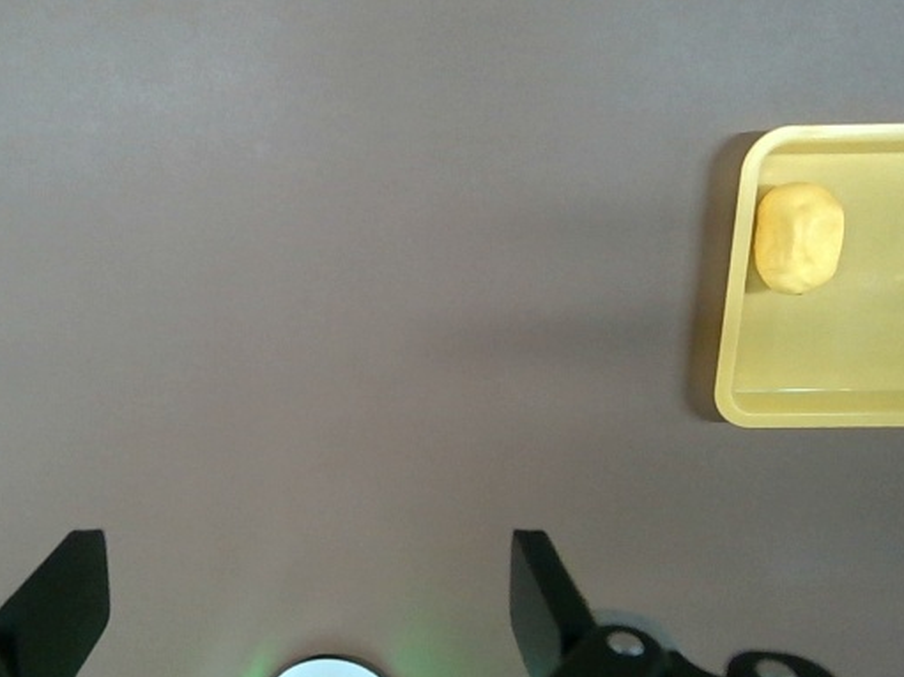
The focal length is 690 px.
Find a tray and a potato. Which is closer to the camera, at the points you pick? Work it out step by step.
Tray: pixel (811, 402), depth: about 62.6 cm
Potato: pixel (796, 235), depth: about 55.1 cm
Compare the depths: 55.1 < 62.6
Closer: potato
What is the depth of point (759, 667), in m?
0.097
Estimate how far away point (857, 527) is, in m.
0.662
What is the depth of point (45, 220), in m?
0.627
